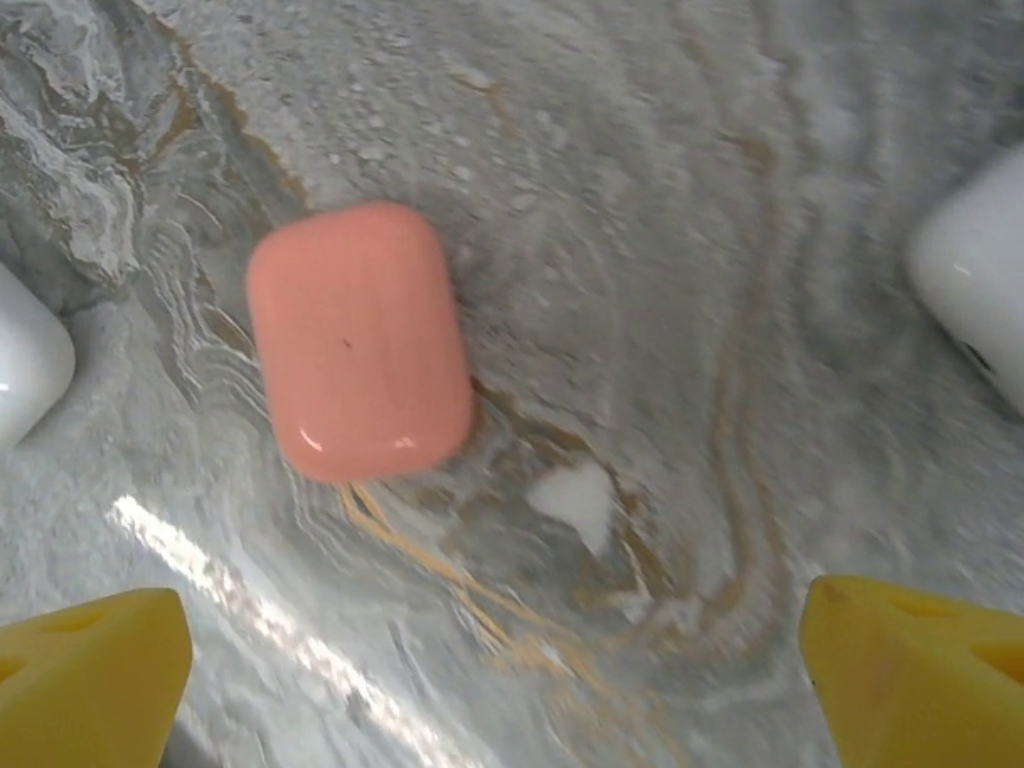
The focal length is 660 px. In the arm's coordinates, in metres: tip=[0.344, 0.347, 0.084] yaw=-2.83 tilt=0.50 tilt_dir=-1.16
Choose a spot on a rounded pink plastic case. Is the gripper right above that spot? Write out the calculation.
Rounded pink plastic case: at (359, 339)
Where the gripper would land: (509, 525)
Offset right in the image ≈ -0.029 m
Offset up in the image ≈ 0.043 m
Image right, in the arm's axes = (cos(yaw), sin(yaw)) = (cos(-2.83), sin(-2.83)) = (-0.952, -0.307)
Image up, in the arm's axes = (-sin(yaw), cos(yaw)) = (0.307, -0.952)
Move = offset right * image right + offset up * image up = -0.029 * (-0.952, -0.307) + 0.043 * (0.307, -0.952) = (0.041, -0.032) m
Goal = tip + move = (0.344, 0.347) + (0.041, -0.032) = (0.385, 0.315) m
Length of the move = sqrt(0.041^2 + (-0.032)^2) = 0.052 m
Lined up (within 0.02 m)? 0.052 >= 0.02, so no
